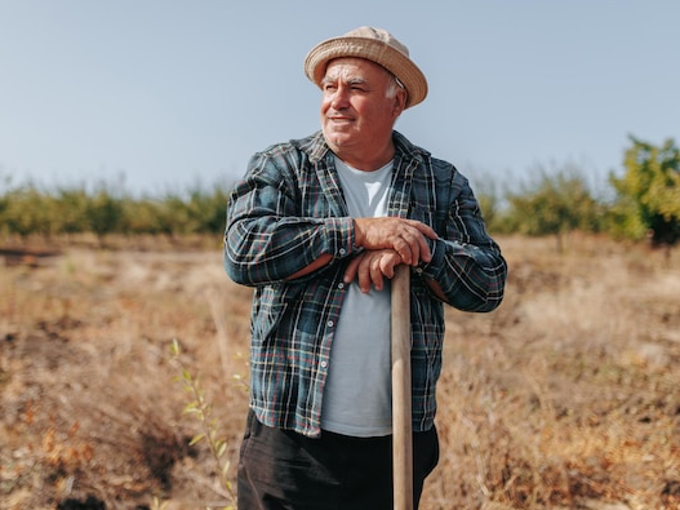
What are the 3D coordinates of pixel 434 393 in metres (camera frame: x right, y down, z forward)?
(0.29, 0.42, 1.85)

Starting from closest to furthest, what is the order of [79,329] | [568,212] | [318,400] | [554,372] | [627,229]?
[318,400] → [554,372] → [79,329] → [627,229] → [568,212]

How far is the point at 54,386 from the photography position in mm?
4637

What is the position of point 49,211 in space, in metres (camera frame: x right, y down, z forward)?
(-10.00, -1.51, 20.41)

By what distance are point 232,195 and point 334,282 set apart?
16.2 inches

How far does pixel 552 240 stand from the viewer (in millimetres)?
18346

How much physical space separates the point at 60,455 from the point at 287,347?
2666mm

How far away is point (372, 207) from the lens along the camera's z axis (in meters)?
1.86

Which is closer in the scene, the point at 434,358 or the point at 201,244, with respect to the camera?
the point at 434,358

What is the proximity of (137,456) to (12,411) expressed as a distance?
140 cm

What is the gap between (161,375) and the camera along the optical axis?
4.33m

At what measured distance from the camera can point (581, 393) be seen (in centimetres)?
469

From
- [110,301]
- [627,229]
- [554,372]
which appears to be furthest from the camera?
[627,229]

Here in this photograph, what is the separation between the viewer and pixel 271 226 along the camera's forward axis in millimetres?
1630

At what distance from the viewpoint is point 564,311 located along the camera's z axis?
7.76 metres

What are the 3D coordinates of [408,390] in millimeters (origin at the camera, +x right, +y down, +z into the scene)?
(184, 365, 1636)

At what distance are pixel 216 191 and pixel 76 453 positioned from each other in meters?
19.3

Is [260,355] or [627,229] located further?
[627,229]

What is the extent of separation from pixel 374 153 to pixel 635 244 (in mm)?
15267

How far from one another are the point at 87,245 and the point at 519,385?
19676mm

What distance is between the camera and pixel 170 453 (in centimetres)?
372

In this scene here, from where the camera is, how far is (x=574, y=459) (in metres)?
3.36

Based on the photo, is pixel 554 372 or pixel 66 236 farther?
pixel 66 236
